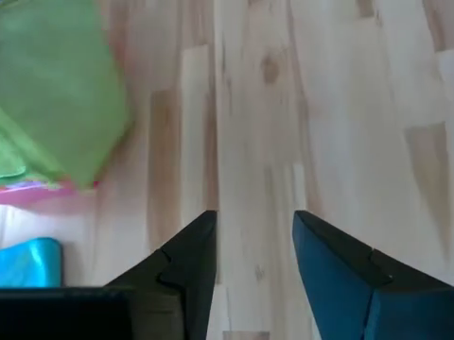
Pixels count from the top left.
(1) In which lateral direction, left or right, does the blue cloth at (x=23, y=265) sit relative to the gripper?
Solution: left
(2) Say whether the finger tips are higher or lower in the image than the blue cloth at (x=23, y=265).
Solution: higher
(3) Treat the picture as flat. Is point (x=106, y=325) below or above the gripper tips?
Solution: below
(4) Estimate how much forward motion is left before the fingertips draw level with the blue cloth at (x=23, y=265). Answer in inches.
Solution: ~8.2 inches
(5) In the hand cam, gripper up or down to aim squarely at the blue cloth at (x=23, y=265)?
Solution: down
